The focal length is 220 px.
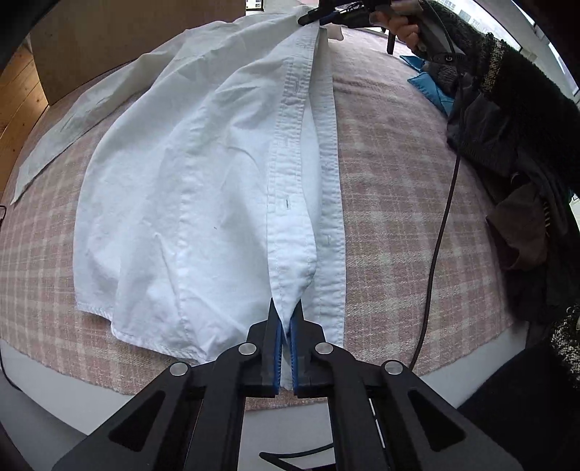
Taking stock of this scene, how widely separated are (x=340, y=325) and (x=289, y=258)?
0.060 metres

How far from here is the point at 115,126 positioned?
154 millimetres

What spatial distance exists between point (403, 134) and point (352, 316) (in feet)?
0.701

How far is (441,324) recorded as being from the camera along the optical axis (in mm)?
155

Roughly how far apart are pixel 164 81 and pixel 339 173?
21.2cm

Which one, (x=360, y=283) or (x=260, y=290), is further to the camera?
(x=360, y=283)

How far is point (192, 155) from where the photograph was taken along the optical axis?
15.4cm

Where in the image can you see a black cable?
[442,225]

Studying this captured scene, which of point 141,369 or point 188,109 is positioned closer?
point 141,369

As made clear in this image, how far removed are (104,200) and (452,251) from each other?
33.4cm

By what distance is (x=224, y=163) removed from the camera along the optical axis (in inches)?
5.96

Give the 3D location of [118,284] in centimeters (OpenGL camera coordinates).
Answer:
(-12.0, -2.9, -12.5)

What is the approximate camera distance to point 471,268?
173mm

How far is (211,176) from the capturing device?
0.493 ft

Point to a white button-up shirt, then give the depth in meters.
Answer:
[189,174], 0.151 meters

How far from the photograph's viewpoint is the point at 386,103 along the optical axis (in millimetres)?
230

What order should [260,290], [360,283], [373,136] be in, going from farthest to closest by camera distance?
[373,136] → [360,283] → [260,290]

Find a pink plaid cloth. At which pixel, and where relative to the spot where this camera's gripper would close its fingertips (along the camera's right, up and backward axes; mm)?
(392, 188), offset (99, 87, -57)

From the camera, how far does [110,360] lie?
0.121 meters

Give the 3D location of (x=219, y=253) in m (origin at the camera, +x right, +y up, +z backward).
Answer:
(-0.041, -0.006, -0.134)
